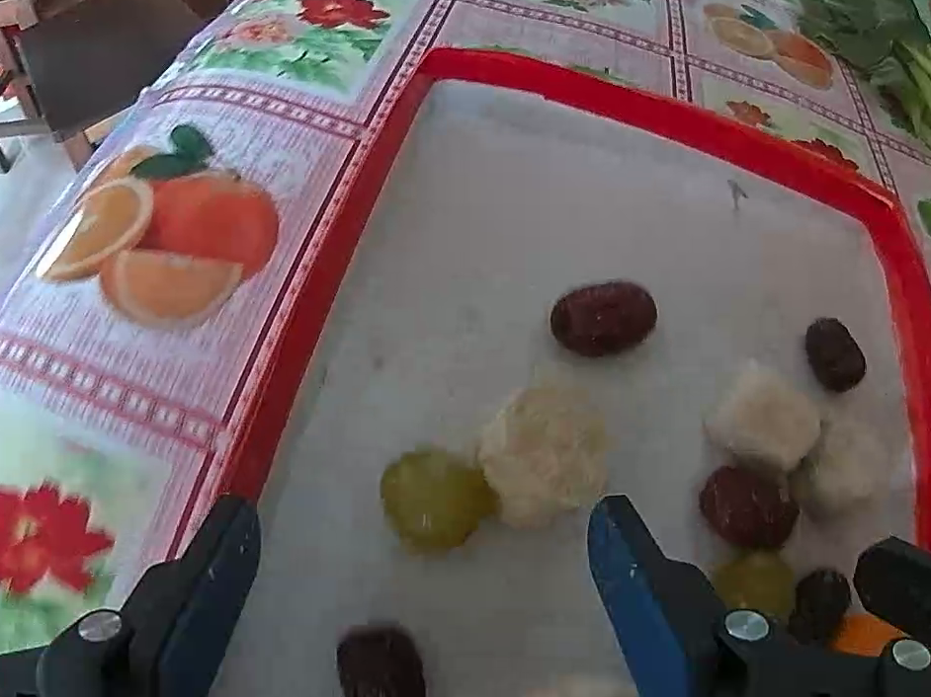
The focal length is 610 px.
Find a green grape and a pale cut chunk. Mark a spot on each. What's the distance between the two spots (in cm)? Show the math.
Green grape: pixel (437, 498), depth ≈ 13.6 cm
Pale cut chunk: pixel (546, 453), depth ≈ 12.5 cm
Gap in the image plane ≈ 2.6 cm
Depth gap = 13.6 − 12.5 = 1.1 cm
Distance = √(gap in the image plane² + depth gap²) = √(2.6² + 1.1²) = 2.8 cm
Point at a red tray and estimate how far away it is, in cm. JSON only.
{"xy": [926, 310], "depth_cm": 16.4}
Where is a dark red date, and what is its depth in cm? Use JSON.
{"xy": [382, 675], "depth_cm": 11.7}
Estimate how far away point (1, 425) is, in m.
0.145
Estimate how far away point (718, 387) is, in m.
0.172
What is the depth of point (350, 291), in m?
0.181
